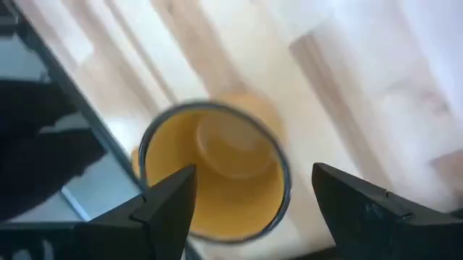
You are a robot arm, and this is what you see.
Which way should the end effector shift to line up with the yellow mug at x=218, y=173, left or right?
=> Left
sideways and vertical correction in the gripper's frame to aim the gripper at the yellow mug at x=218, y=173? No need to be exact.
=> 3 centimetres to the left, 8 centimetres down
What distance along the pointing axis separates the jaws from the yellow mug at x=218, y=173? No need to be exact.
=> About 13 centimetres
